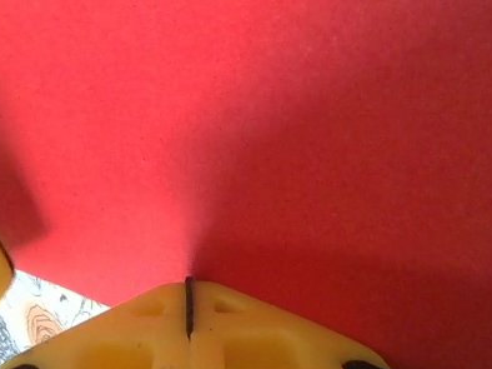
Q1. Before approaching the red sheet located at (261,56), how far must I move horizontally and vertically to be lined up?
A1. Right 0.010 m / up 0.050 m.

